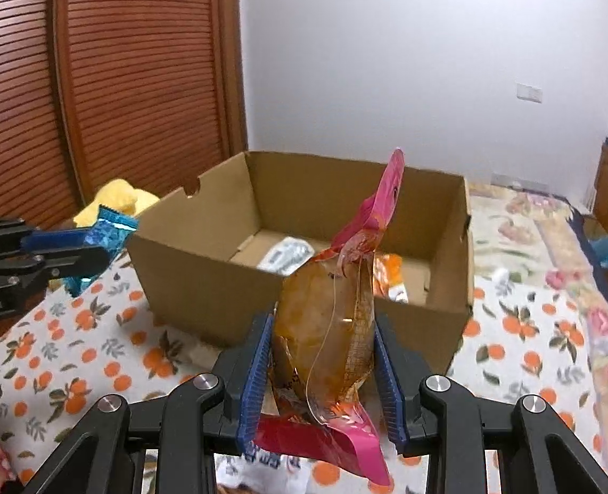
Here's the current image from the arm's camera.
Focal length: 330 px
**what is distance of point (438, 145) to the camera
(A) 52.4 inches
(B) 74.8 inches**
(B) 74.8 inches

**what is distance of point (238, 375) to the camera
(A) 3.3 inches
(B) 4.7 inches**
(A) 3.3 inches

**what is distance of point (534, 310) to the camera
(A) 26.9 inches
(B) 12.5 inches**
(B) 12.5 inches

**what is distance of point (419, 331) to the camera
(A) 4.1 inches
(B) 7.6 inches
(C) 14.3 inches
(D) 2.2 inches**
(B) 7.6 inches

**what is distance of point (578, 267) to the camera
(A) 81.2 inches
(B) 30.2 inches
(C) 133.1 inches
(D) 49.5 inches**
(B) 30.2 inches

**what is distance of point (296, 342) to the camera
(A) 1.9 inches
(B) 3.9 inches**
(B) 3.9 inches

**Distance of point (395, 18) from the lens?
(A) 61.6 inches
(B) 28.7 inches**
(A) 61.6 inches

**Between point (534, 310) and point (578, 267), how far is it?
(A) 29.3 inches
(B) 61.7 inches**
(A) 29.3 inches

